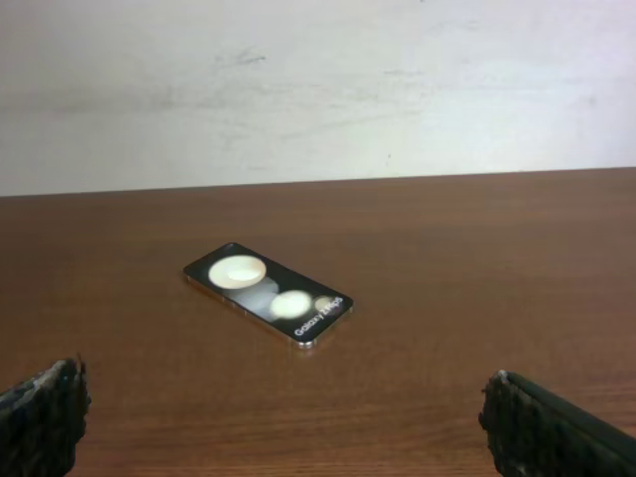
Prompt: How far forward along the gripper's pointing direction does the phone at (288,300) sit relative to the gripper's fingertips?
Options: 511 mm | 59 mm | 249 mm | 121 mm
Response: 249 mm

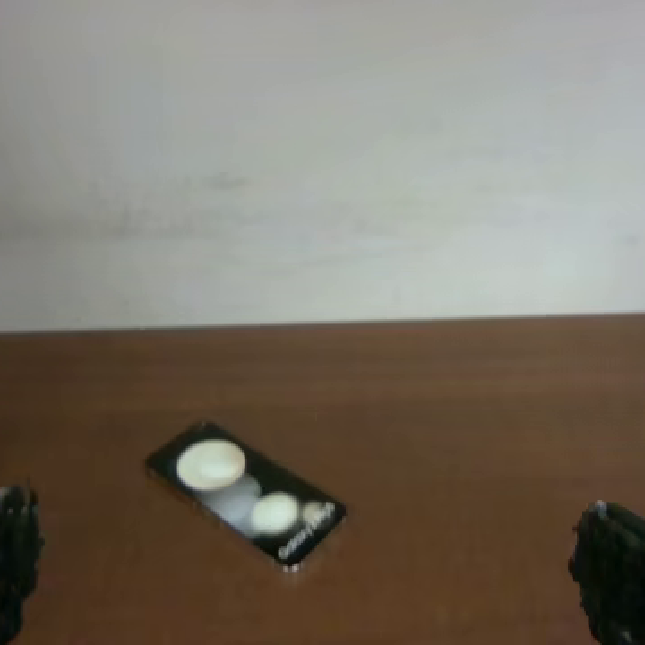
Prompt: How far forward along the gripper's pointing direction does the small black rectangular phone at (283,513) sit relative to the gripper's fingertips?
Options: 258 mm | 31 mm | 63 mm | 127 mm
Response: 258 mm

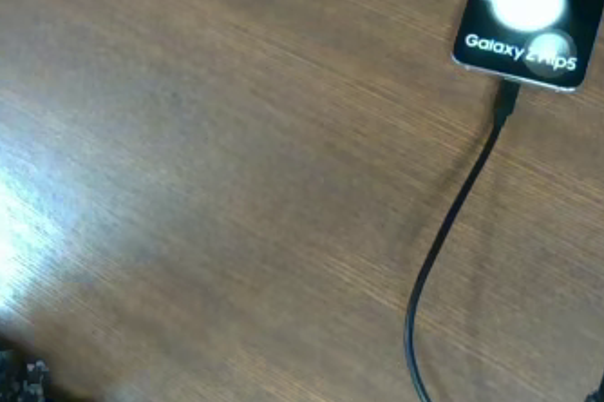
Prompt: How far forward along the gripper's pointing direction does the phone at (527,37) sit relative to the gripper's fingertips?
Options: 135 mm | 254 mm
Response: 254 mm

